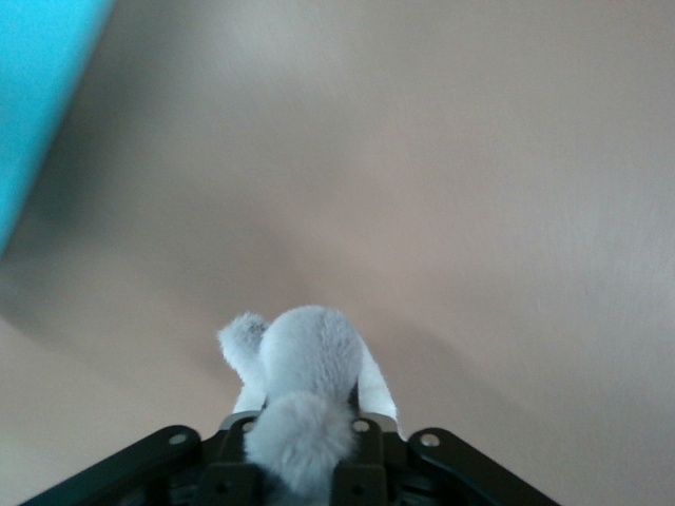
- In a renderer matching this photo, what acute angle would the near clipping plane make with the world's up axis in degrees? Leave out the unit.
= 74
